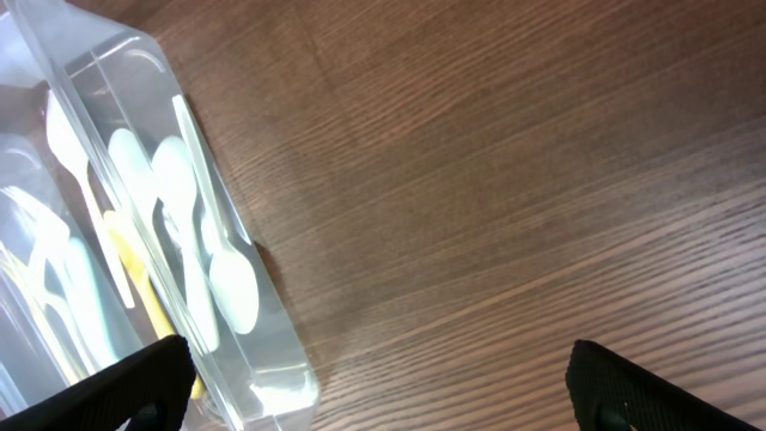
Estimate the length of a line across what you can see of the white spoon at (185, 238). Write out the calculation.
True size: about 16.1 cm
Endpoints: (166, 138), (208, 349)
Apparent size = sqrt((208 - 166)^2 + (349 - 138)^2) = 215 px
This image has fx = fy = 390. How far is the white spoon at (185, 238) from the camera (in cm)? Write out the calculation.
Distance = focal length * true size / apparent size = 390 * 16.1 / 215 = 29.2 cm
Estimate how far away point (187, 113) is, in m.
0.263
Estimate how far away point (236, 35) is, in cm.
24.6
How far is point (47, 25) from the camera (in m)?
0.268
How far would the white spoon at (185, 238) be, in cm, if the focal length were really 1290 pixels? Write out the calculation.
Distance = focal length * true size / apparent size = 1290 * 16.1 / 215 = 96.6 cm
